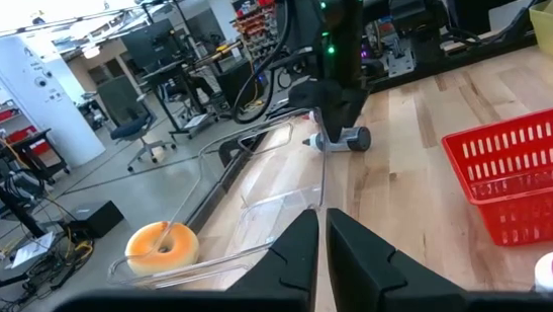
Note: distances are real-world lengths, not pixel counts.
Now find how far the spot at (27, 24) is from the spot at (99, 254). 312 cm
Which is closest to the camera between the spot at (70, 63) and the spot at (5, 179)? the spot at (5, 179)
Depth of the spot at (47, 145) from the viewer? 414 cm
What depth does the camera see the spot at (67, 241) at? 285 cm
Looking at this photo, would you say the spot at (189, 122) is nearer to the camera than the spot at (99, 254)? no
How far away does the spot at (27, 24) sit from the point where this was shot? 403 cm
The spot at (5, 179) and the spot at (70, 63): distance? 191 cm
Estimate the real-world distance between the spot at (67, 241) and the spot at (189, 122). 224 cm
